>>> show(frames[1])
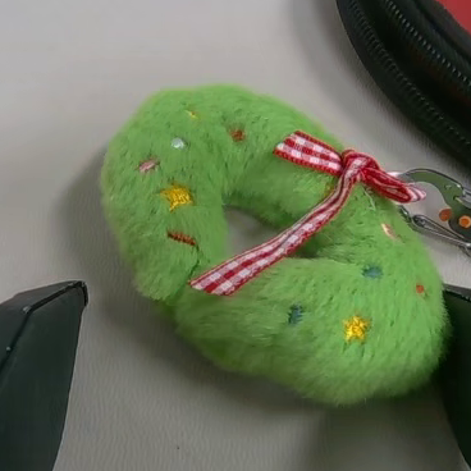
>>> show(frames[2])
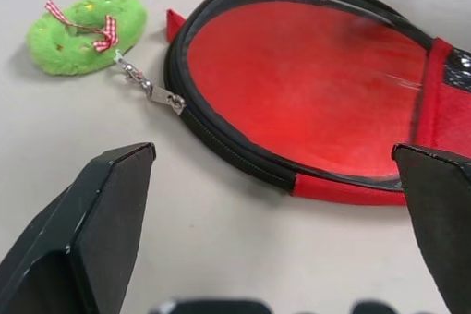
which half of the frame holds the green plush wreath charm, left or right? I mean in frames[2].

left

